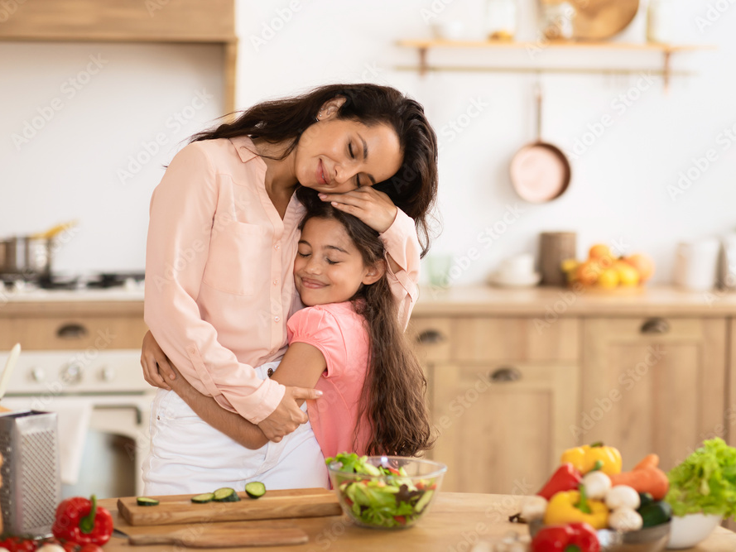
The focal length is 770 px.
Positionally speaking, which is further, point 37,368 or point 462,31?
point 462,31

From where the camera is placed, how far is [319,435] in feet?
5.01

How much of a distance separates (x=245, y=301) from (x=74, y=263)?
1.85 m

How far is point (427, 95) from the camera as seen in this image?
10.4 feet

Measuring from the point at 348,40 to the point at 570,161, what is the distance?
105cm

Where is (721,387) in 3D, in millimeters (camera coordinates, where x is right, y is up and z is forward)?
(1243, -393, 2680)

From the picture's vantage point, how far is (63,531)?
3.26ft

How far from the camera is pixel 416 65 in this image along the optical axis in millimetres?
3151

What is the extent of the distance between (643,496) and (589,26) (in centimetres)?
258

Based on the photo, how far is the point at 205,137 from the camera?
61.2 inches

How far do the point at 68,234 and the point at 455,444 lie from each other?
170 cm

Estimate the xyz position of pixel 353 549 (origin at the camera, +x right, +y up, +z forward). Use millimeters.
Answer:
(-20, -360, 1012)

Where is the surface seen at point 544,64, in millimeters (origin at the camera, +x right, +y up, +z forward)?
(731, 879, 3174)

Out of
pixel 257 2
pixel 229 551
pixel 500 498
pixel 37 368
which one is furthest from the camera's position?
pixel 257 2

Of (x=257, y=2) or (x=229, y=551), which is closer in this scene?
(x=229, y=551)

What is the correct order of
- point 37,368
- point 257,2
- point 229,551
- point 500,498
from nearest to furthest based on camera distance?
point 229,551 < point 500,498 < point 37,368 < point 257,2

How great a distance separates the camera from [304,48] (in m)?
3.12

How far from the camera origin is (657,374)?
8.74ft

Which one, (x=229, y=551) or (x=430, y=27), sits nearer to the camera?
(x=229, y=551)

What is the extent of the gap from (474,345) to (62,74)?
1.89m

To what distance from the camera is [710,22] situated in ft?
10.5

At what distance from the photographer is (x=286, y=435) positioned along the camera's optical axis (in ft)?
4.85

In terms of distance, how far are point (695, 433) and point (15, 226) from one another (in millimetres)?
2660
